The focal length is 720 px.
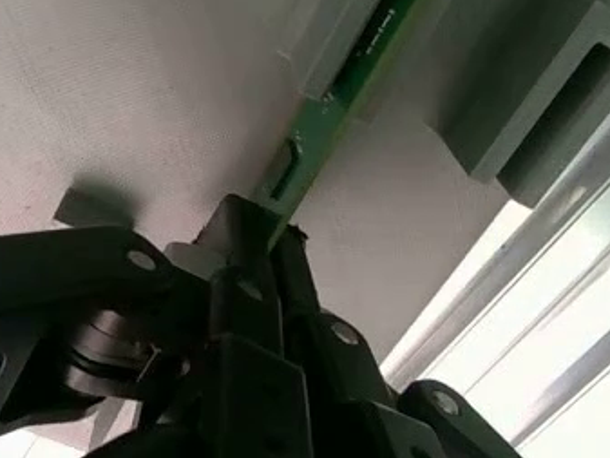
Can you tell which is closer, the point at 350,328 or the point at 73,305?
the point at 73,305

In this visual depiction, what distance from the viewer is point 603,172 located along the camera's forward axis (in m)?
0.178

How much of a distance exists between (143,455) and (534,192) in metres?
0.093

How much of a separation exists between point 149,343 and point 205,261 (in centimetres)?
2.6

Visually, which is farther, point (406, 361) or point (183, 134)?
point (406, 361)

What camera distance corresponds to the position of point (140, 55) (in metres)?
0.145

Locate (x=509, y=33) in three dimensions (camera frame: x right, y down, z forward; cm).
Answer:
(4.0, -3.8, 15.1)

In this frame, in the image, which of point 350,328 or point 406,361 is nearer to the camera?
point 350,328

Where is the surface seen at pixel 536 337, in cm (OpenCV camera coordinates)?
(6.1, 2.9, 19.8)

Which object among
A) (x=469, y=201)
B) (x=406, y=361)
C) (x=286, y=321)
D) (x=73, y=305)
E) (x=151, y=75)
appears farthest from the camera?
(x=406, y=361)

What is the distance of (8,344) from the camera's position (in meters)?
0.089

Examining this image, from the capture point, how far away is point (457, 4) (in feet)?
0.486

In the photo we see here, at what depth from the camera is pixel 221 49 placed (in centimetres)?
14.7

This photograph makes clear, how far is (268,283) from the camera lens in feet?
0.412

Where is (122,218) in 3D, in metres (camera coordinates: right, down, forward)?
(-0.042, -0.003, 0.160)

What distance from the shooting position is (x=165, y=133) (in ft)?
0.503

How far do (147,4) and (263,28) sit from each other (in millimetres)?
23

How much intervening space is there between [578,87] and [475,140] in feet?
0.064

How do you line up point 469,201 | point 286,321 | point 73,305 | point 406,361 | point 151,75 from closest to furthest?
point 73,305, point 286,321, point 151,75, point 469,201, point 406,361

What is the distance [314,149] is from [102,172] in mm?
50

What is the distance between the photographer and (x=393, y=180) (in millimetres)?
164

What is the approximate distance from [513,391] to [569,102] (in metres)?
0.097

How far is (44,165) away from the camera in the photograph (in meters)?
0.154
